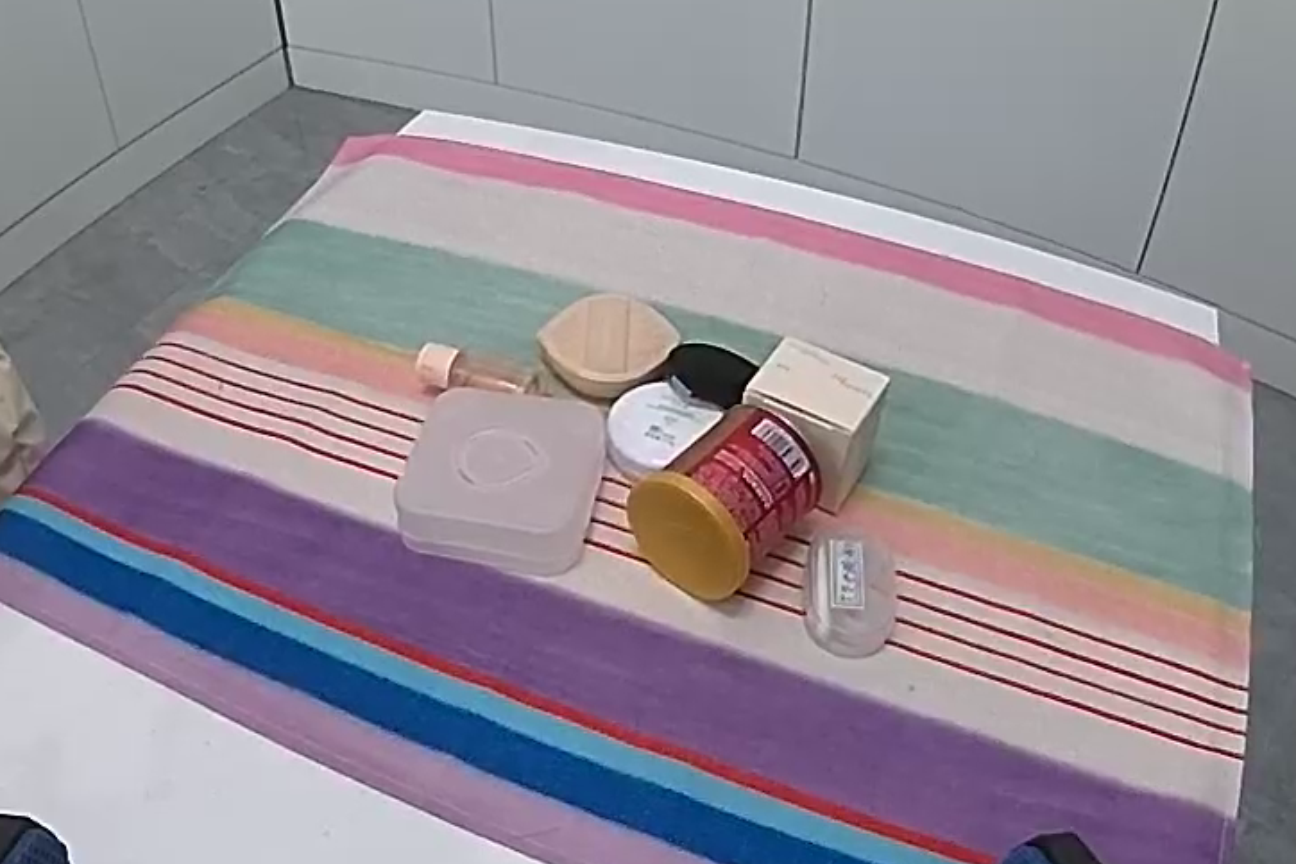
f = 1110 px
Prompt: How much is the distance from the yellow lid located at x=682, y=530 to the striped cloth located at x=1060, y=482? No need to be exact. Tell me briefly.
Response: Just about 20 centimeters.

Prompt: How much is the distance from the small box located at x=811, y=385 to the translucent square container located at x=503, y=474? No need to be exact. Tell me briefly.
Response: Just about 14 centimeters.

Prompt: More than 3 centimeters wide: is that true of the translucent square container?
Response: Yes

